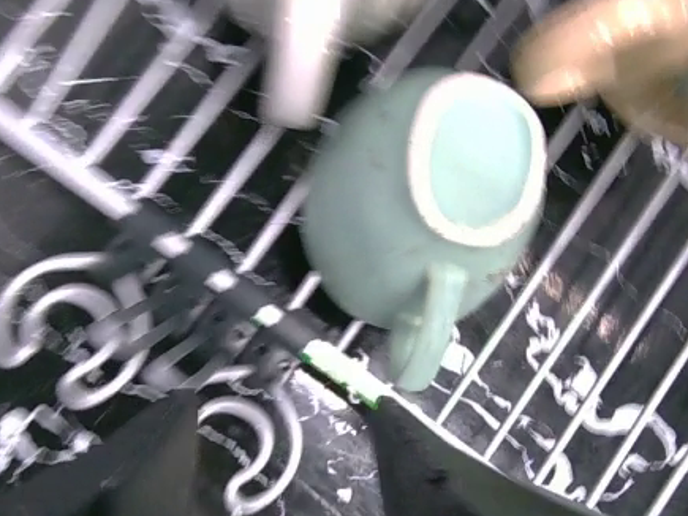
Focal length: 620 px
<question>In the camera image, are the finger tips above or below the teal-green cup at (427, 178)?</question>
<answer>In the camera image, the finger tips are below the teal-green cup at (427, 178).</answer>
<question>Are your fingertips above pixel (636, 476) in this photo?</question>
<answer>Yes.</answer>
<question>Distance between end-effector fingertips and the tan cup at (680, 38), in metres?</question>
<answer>0.161 metres.</answer>
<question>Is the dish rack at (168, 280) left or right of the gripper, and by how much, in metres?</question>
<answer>Roughly 0.040 metres left for the dish rack at (168, 280).</answer>
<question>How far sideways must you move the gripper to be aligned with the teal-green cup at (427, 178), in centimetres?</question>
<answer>Approximately 4.1 centimetres right.</answer>
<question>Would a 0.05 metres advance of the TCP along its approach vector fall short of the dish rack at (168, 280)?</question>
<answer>Yes.</answer>
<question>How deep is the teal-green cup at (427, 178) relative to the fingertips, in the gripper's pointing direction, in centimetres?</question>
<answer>Approx. 6.9 centimetres.</answer>
